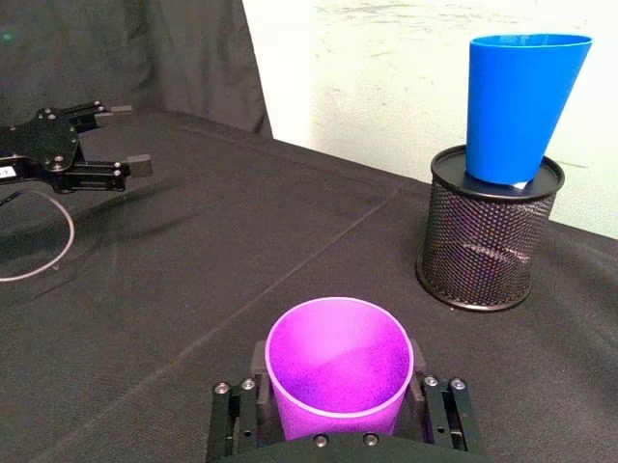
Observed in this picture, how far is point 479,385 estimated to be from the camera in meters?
0.231

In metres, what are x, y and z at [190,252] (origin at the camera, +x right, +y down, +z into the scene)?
(-0.114, 0.020, 0.369)

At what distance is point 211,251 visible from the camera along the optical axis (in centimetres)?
36.7

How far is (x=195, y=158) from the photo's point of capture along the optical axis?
0.568 meters

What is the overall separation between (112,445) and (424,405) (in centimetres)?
18.2

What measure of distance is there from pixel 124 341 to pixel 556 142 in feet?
2.079

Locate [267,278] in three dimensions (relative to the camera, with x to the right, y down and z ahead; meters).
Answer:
(-0.035, 0.040, 0.328)

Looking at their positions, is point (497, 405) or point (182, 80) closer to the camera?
point (497, 405)

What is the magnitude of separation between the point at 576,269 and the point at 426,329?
147 millimetres

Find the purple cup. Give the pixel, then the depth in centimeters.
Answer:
(339, 366), 16.9 centimeters

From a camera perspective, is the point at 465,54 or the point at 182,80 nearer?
the point at 465,54

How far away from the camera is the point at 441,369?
24.3 cm

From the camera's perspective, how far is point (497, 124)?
8.80 inches

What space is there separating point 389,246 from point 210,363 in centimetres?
18.9

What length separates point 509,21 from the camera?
549 millimetres

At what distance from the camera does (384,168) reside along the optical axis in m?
0.846

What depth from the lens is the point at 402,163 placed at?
0.807 meters
